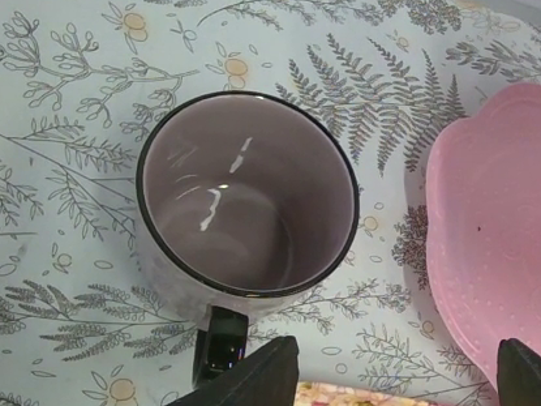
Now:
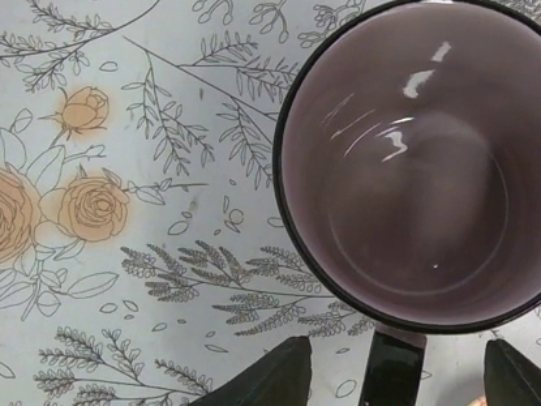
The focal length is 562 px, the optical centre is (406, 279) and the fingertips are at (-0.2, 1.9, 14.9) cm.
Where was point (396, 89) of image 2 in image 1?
[213, 160]
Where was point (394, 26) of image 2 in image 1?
[218, 110]
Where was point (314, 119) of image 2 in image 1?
[154, 178]
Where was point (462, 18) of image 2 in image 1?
[263, 110]
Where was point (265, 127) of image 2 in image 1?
[91, 189]
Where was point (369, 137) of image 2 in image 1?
[187, 198]
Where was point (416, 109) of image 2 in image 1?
[224, 178]
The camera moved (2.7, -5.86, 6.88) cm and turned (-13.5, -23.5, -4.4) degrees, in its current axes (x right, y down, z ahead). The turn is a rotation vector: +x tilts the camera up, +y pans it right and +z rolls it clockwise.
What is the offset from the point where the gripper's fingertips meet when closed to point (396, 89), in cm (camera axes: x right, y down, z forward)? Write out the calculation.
In image 1: (213, 160)
Lens distortion: small
With the camera's turn undone = (213, 160) rotated by (13.5, 23.5, 4.4) degrees = (461, 14)
Shift in y = 14 − 89 = -75 px
Pixels from centre = 14 − 279 = -265 px
Depth = (focal length × move down − pixels from centre × move ahead) ÷ shift = (562 × (-5.86) − (-265) × 6.88) ÷ (-75) = (-3293.32 − (-1823.2)) ÷ (-75) = -1470.12 ÷ (-75) = 19.6 cm
Right of the camera = (x − centre x) × depth ÷ focal length = (396 − 406) × 19.6 ÷ 562 = -0.3 cm
Down from the camera = (y − centre y) × depth ÷ focal length = (89 − 279) × 19.6 ÷ 562 = -6.6 cm
Offset = (right, down, depth) − fingertips = (-0.3, -6.6, 19.6) − (-0.2, 1.9, 14.9) = (-0.1, -8.5, 4.7) cm
If I closed now, would that point be between the fingertips? no
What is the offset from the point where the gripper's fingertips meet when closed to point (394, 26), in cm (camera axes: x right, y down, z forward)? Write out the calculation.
In image 1: (218, 110)
Lens distortion: small
With the camera's turn undone = (218, 110) rotated by (13.5, 23.5, 4.4) degrees = (469, -44)
Shift in x = 469 − 394 = 75 px
Pixels from centre = 469 − 406 = 63 px
Depth = (focal length × move right − pixels from centre × move ahead) ÷ shift = (562 × 2.7 − 63 × 6.88) ÷ 75 = (1517.4 − 433.44) ÷ 75 = 1083.96 ÷ 75 = 14.5 cm
Right of the camera = (x − centre x) × depth ÷ focal length = (394 − 406) × 14.5 ÷ 562 = -0.3 cm
Down from the camera = (y − centre y) × depth ÷ focal length = (26 − 279) × 14.5 ÷ 562 = -6.5 cm
Offset = (right, down, depth) − fingertips = (-0.3, -6.5, 14.5) − (-0.2, 1.9, 14.9) = (-0.1, -8.4, -0.4) cm
If I closed now, would that point be between the fingertips? no
